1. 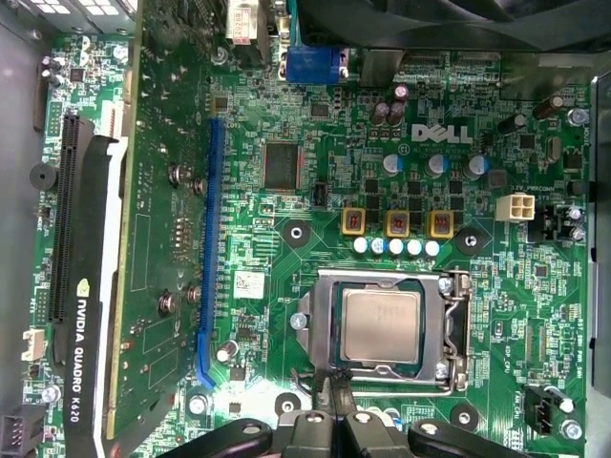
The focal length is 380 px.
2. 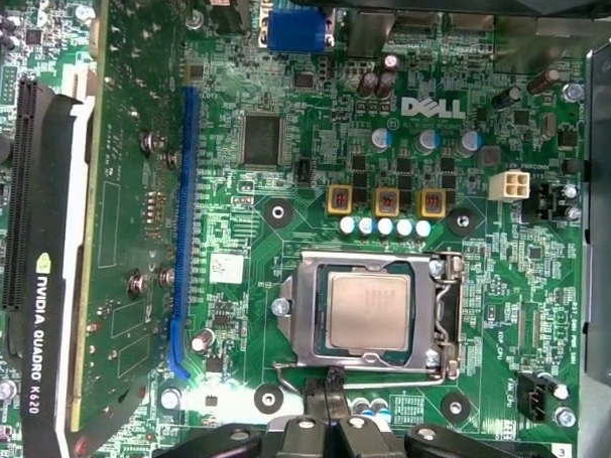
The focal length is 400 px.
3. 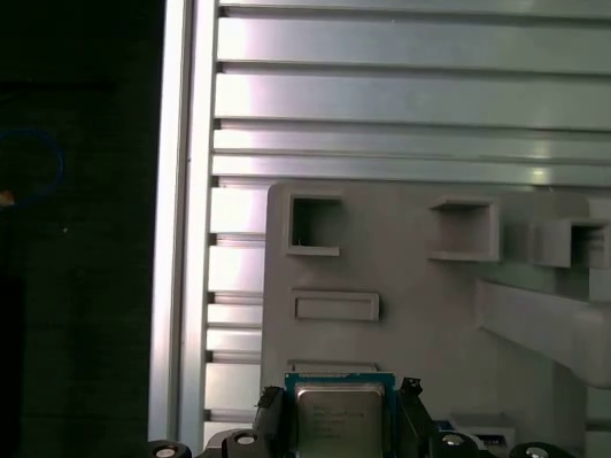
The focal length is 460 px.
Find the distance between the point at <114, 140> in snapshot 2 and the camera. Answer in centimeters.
Roughly 9.7 centimeters.
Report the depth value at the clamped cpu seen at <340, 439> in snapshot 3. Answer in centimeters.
Roughly 14.8 centimeters.
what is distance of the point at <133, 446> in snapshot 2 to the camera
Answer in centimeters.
Roughly 15.7 centimeters.
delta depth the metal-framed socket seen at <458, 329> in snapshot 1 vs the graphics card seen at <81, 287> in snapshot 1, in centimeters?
Roughly 6.2 centimeters.
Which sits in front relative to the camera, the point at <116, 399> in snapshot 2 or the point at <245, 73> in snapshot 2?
The point at <116, 399> in snapshot 2.
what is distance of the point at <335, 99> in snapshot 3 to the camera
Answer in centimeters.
Roughly 31.5 centimeters.
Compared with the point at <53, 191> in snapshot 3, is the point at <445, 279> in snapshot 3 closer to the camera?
Yes.
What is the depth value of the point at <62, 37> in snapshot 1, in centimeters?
Roughly 17.5 centimeters.
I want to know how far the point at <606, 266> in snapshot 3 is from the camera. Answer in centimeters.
Roughly 26.5 centimeters.
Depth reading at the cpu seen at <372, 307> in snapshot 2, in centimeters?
Roughly 15.6 centimeters.
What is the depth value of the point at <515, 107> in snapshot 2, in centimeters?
Roughly 16.6 centimeters.
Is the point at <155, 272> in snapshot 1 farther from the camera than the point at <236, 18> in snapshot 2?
No.
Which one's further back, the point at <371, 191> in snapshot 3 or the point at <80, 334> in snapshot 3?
The point at <80, 334> in snapshot 3.
